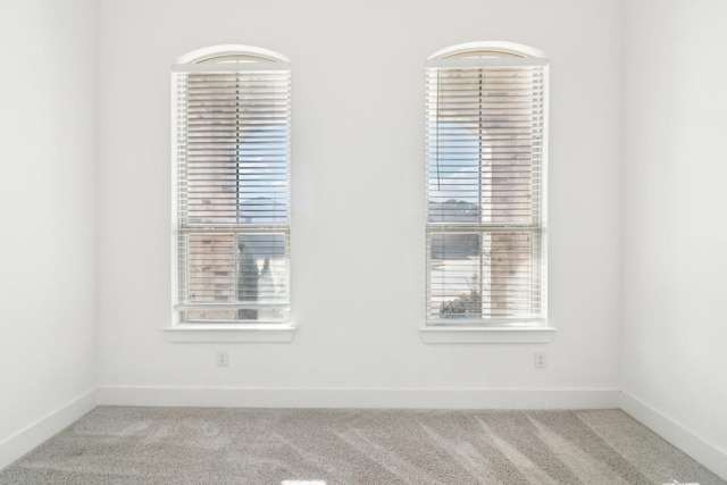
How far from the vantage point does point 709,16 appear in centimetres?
229

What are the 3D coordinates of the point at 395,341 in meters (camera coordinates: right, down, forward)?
(0.22, 0.67, 3.05)

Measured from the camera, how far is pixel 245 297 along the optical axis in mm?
3178

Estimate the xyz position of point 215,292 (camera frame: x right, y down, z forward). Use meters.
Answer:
(-1.05, 0.35, 3.18)

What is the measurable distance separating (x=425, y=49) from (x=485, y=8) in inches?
19.0

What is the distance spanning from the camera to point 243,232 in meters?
3.17

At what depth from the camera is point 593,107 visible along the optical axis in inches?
119

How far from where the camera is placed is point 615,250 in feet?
9.93

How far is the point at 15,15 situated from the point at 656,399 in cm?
420

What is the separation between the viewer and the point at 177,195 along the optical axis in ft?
10.4

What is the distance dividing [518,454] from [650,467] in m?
0.65

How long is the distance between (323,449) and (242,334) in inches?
38.8

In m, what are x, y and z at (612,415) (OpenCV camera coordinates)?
(1.62, 1.13, 2.92)

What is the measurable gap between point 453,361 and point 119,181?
260 centimetres

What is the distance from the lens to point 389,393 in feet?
9.97

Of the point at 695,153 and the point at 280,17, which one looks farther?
the point at 280,17

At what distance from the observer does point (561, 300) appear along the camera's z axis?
3047mm

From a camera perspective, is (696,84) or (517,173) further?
(517,173)

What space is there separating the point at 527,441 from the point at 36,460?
267 centimetres

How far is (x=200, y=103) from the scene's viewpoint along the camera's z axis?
3143 millimetres

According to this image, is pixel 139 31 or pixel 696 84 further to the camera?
pixel 139 31
